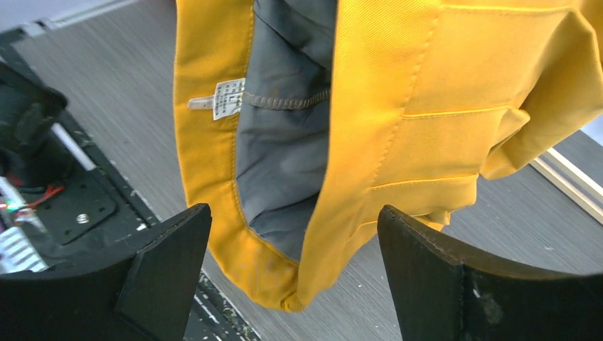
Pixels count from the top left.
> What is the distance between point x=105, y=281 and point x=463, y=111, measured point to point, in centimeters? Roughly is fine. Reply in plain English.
16cm
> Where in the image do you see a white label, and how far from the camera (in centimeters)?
x=220, y=99, 18cm
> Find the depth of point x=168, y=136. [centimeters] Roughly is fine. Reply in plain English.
43cm, roughly.
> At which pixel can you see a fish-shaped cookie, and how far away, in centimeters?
I can't tell, because I don't see any fish-shaped cookie.
